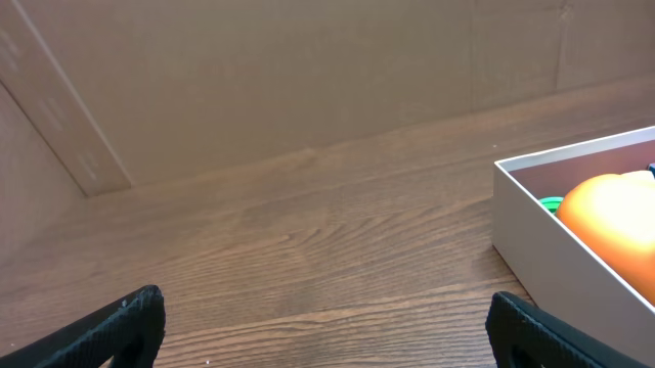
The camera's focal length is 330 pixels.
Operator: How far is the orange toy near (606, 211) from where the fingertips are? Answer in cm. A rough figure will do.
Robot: 21 centimeters.
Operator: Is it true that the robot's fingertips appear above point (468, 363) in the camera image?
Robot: Yes.
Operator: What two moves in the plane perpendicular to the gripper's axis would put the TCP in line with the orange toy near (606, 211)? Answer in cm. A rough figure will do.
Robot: 18 centimeters to the right and 4 centimeters down.
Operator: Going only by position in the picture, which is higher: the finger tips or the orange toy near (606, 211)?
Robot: The orange toy near (606, 211).
